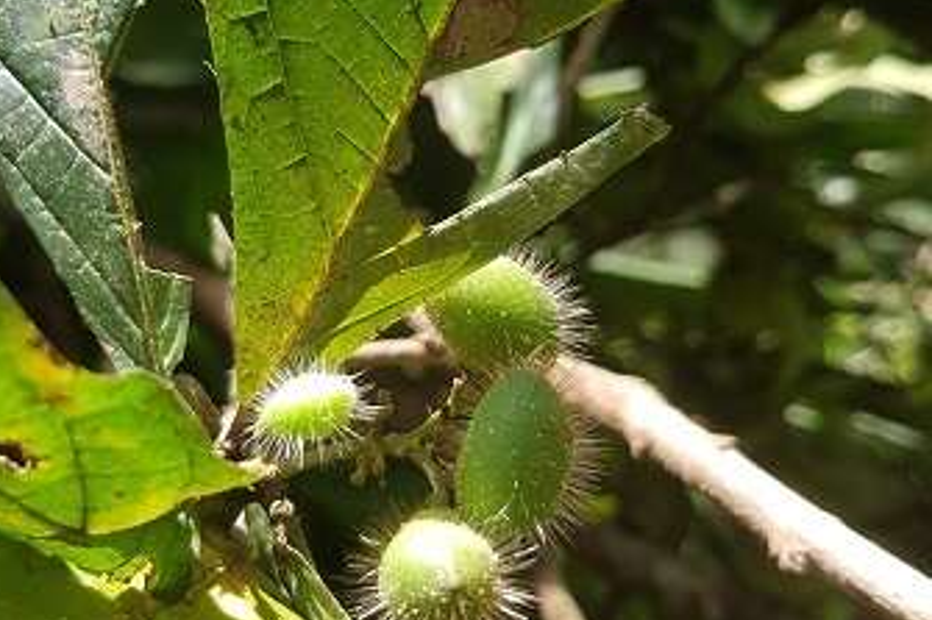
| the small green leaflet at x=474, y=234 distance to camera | 348 mm |
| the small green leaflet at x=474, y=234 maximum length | 50 mm |
